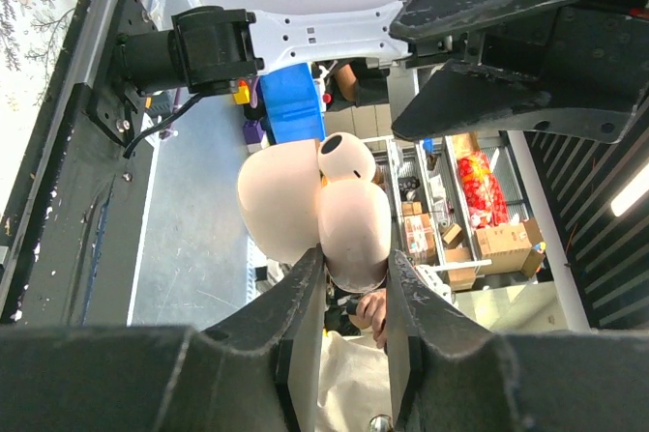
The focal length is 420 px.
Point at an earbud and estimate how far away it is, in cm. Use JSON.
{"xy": [344, 156], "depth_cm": 12.5}
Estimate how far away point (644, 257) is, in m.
2.96
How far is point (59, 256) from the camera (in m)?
0.34
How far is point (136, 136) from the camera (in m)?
0.46
